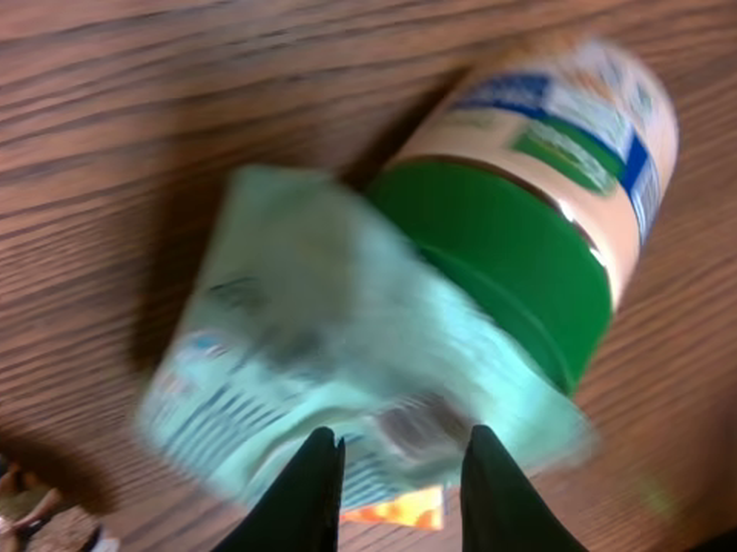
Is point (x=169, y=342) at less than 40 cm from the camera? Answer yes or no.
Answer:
yes
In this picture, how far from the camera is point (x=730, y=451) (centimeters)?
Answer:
27.8
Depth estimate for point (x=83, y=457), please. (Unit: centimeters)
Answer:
17.9
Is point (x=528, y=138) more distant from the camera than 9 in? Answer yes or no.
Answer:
no
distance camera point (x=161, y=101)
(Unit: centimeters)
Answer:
14.6
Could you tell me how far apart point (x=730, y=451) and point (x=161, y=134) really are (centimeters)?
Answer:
33.5
